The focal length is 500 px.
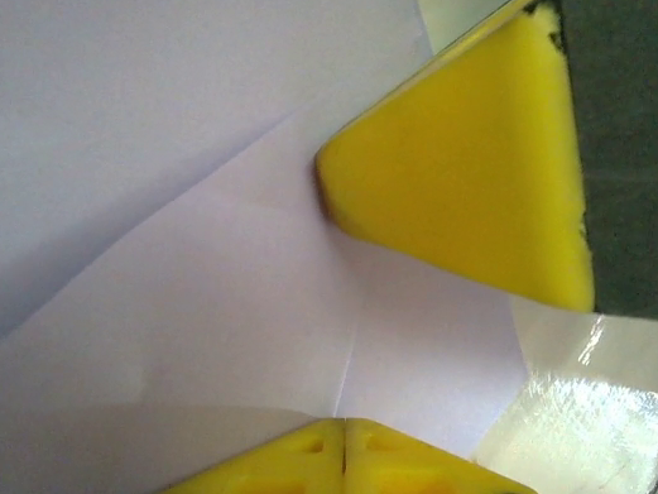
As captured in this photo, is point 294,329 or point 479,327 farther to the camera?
point 479,327

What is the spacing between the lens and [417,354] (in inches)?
4.14

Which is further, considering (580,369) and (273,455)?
(580,369)

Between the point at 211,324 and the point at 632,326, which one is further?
the point at 632,326

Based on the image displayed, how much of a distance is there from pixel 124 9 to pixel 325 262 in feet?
0.155

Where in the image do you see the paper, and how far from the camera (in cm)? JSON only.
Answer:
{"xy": [183, 210], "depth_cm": 7.0}

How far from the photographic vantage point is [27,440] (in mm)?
62

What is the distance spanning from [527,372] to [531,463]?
0.031m

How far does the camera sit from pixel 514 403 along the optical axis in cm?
13.3

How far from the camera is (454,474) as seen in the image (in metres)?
0.068

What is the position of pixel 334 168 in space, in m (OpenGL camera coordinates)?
(0.001, 0.012, -0.077)

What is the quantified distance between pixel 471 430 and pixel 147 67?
0.351 feet

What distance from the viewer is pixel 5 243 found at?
0.189 ft

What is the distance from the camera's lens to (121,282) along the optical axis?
0.217 ft

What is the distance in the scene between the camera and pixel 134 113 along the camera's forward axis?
6.4 cm

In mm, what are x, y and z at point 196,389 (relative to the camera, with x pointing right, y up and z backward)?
(-20, -22, -75)

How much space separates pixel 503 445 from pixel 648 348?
9.6cm

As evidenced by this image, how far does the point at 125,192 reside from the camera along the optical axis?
65 millimetres
